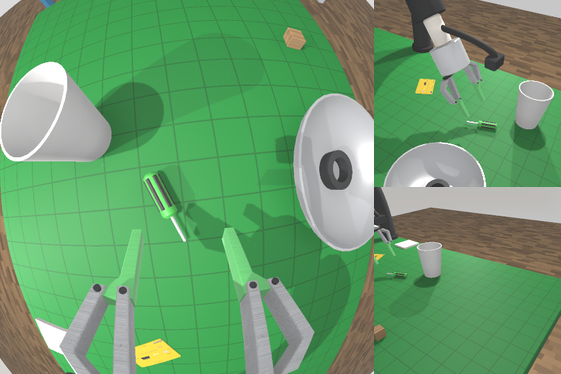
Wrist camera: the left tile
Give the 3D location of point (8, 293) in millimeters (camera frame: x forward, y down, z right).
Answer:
(1101, 1219, -1962)

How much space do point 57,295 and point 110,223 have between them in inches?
7.03

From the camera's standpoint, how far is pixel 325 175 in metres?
0.186

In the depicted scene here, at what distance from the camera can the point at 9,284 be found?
43.28 inches

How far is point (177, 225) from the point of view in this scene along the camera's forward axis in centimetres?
19.6

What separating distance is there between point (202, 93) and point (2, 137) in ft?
0.735

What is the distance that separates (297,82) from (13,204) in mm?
489

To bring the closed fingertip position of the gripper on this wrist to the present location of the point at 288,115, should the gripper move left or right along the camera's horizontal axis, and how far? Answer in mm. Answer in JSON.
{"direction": "right", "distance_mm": 136}

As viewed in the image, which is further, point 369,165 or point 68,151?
point 369,165

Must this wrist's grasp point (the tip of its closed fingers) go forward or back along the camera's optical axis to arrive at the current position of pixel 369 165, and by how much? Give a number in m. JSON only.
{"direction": "forward", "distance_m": 0.043}

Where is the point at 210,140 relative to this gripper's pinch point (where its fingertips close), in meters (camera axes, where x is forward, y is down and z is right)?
(0.072, -0.089, 0.030)

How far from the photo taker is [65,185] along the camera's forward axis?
21.2 cm

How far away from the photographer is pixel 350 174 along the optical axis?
17.8 cm

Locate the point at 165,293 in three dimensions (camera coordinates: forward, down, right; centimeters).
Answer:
(20.7, 13.5, -2.6)

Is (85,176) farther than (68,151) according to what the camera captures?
Yes

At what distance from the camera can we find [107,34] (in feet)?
0.698

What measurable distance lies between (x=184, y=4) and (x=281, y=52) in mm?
185

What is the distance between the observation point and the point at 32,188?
214 mm

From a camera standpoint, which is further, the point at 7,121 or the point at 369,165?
the point at 369,165

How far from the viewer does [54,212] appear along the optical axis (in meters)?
0.212

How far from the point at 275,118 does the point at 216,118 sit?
3.05 inches

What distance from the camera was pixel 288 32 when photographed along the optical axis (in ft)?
0.607

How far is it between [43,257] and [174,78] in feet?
1.075

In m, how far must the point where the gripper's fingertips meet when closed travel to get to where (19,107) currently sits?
0.200

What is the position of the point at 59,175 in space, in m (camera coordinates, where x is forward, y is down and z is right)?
(0.212, -0.016, -0.175)
